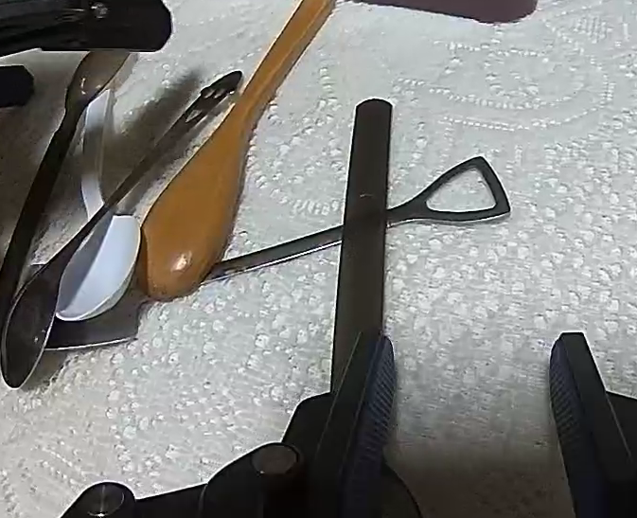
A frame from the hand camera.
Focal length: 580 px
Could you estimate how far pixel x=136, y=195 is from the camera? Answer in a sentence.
From where the picture was taken, pixel x=136, y=195 is about 19.4cm away.
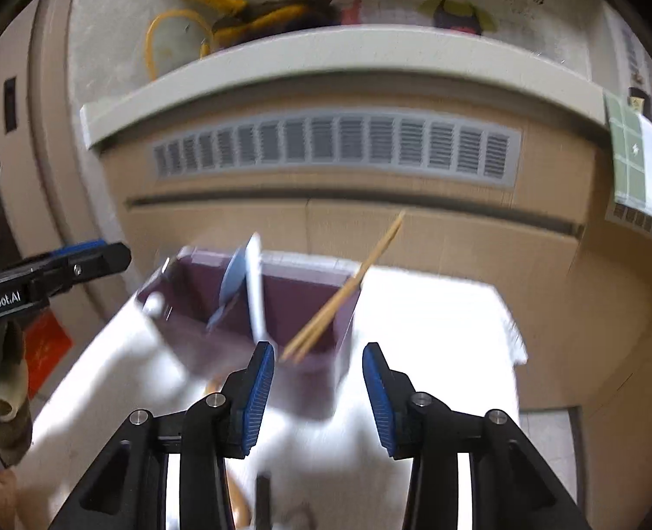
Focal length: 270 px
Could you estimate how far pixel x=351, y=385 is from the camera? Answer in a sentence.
From where the picture was taken, pixel x=351, y=385 is about 23.9cm away.
